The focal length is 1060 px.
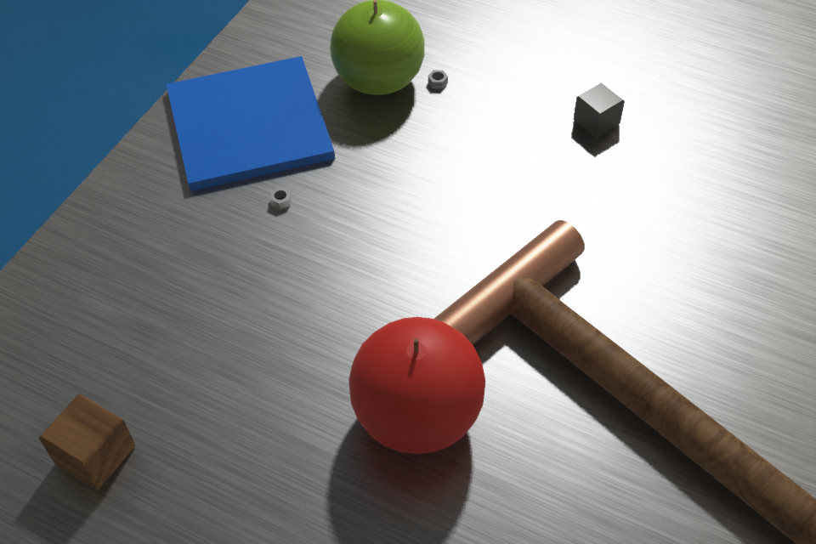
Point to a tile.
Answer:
(248, 123)

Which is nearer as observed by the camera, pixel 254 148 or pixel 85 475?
pixel 85 475

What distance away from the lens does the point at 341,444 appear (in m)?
0.60

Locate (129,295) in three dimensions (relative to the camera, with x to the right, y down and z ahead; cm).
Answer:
(-17.6, 1.5, 66.8)

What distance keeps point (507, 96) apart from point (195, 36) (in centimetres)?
128.5

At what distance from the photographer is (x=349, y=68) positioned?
73.7cm

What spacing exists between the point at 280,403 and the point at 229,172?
0.18 metres

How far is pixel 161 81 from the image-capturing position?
6.108ft

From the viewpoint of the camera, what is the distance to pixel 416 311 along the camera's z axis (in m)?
0.66

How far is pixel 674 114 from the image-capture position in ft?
2.48

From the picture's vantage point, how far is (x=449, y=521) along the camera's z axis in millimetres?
573

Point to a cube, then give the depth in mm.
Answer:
[87,441], 569 mm

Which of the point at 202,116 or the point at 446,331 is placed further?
the point at 202,116

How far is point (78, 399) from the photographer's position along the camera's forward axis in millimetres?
585

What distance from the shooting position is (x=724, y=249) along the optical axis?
682 millimetres

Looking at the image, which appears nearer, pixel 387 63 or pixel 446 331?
pixel 446 331

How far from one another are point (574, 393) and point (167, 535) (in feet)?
0.80

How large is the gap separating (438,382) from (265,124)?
0.28 metres

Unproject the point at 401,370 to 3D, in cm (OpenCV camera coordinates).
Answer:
(-0.3, 5.1, 55.2)
